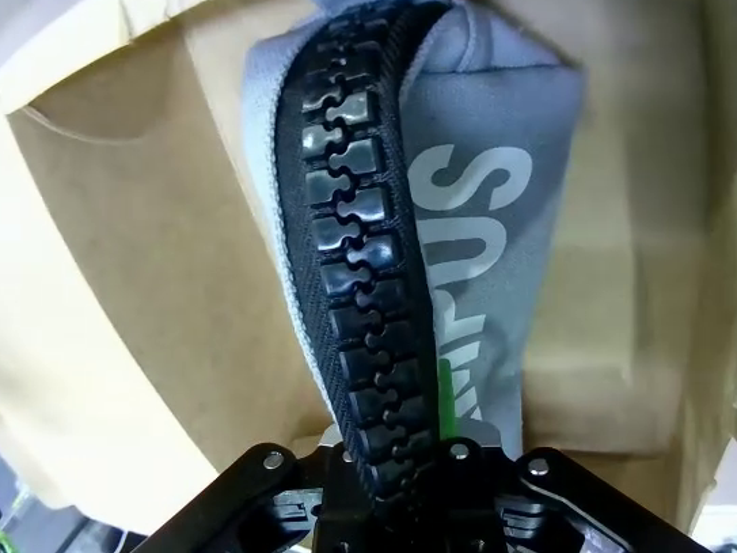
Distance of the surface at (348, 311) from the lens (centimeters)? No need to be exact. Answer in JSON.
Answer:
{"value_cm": 8}
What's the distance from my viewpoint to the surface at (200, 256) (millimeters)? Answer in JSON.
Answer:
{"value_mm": 180}
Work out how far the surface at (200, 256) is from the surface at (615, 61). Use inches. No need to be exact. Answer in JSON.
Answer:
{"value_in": 6}
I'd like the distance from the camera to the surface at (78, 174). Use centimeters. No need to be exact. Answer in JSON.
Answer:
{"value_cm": 13}
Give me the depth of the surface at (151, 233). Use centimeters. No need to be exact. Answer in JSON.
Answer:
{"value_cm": 16}
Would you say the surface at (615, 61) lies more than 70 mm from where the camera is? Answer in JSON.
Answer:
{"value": true}
